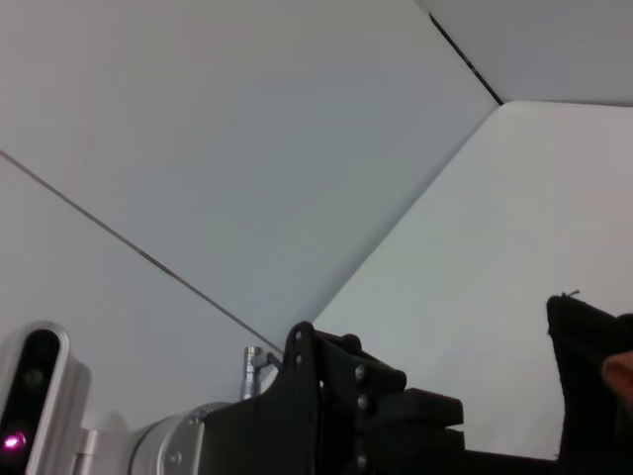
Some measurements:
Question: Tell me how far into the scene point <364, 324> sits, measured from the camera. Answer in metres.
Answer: 0.610 metres

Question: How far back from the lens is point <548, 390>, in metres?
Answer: 0.400 metres

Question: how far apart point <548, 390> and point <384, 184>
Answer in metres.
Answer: 0.342 metres

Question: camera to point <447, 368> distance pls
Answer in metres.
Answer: 0.485 metres

